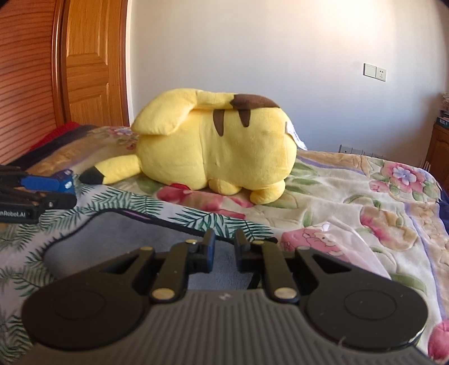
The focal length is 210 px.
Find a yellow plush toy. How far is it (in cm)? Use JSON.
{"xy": [228, 142], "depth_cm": 41.7}
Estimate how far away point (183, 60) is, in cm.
133.6
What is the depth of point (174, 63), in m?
1.364
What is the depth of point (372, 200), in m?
0.428
